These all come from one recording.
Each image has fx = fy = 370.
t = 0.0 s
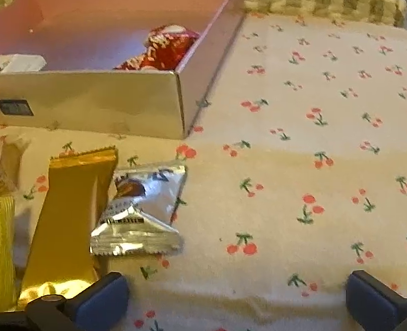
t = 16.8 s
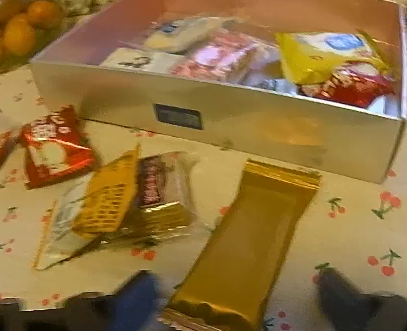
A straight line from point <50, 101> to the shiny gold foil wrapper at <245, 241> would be 0.192m long.
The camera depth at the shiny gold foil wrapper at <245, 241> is 0.166m.
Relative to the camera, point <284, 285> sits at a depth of 0.158m.
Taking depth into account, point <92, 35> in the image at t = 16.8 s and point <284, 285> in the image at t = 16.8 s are 0.258m apart.
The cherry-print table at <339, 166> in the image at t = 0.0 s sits 0.197m from the camera.
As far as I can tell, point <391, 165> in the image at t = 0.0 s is 0.195m from the camera.
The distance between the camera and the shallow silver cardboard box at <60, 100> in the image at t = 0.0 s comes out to 0.223m.
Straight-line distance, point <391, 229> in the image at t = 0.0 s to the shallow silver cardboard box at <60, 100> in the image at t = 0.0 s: 0.203m.
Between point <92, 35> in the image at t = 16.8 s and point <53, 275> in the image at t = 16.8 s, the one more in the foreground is point <53, 275> in the image at t = 16.8 s.
